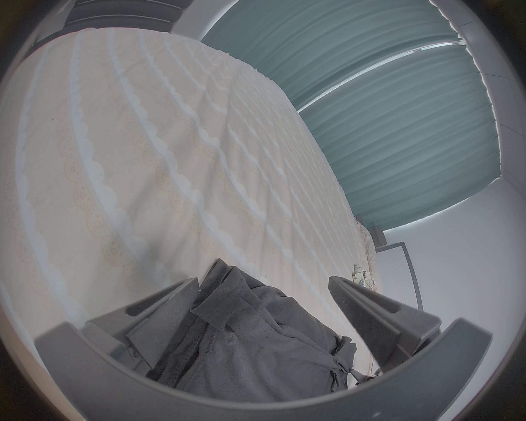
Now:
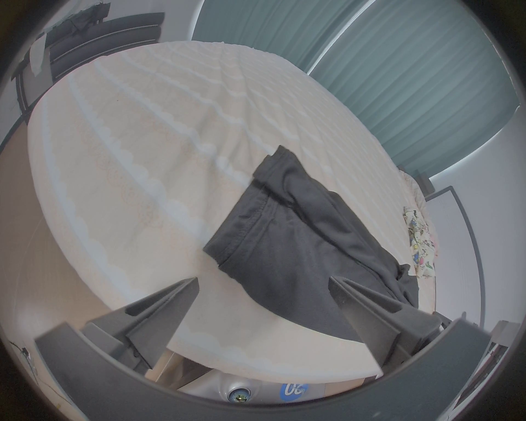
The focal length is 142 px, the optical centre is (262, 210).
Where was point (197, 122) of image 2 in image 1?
[135, 189]
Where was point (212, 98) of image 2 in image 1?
[172, 141]
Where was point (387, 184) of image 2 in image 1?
[343, 244]
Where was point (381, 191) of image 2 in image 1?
[336, 257]
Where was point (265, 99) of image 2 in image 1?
[242, 147]
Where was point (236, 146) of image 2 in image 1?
[180, 238]
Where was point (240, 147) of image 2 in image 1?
[186, 239]
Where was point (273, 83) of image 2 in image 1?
[260, 122]
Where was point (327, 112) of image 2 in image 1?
[305, 165]
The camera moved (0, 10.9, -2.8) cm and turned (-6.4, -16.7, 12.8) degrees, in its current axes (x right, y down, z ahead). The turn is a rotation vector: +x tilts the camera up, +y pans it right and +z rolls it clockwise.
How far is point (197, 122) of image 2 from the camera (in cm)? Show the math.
In image 1: (135, 189)
Lens distortion: too large to triangulate
Depth by eye ≈ 16.3 cm
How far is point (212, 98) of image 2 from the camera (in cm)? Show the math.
In image 1: (172, 141)
Lens distortion: too large to triangulate
Depth by eye ≈ 19.6 cm
